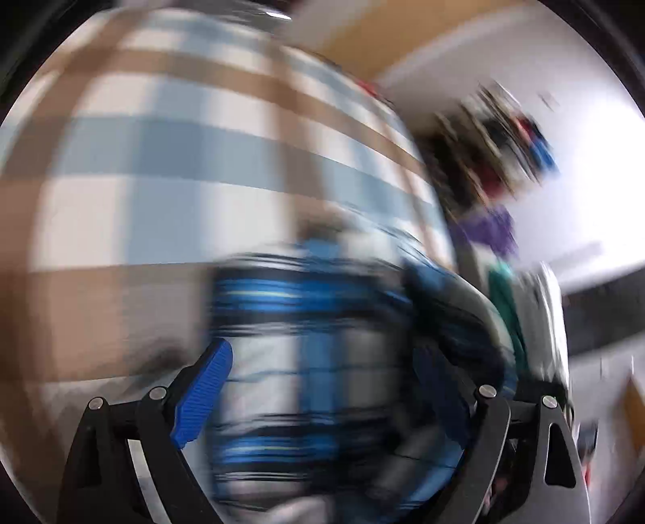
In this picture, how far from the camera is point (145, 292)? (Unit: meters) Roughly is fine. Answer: 0.11 meters
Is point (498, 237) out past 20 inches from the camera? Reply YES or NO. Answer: YES
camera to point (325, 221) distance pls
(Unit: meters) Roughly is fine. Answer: 0.23 meters
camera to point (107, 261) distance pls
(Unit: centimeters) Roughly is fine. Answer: 10 centimeters
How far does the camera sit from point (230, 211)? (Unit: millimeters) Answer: 166 millimeters
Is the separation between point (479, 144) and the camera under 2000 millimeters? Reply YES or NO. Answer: YES
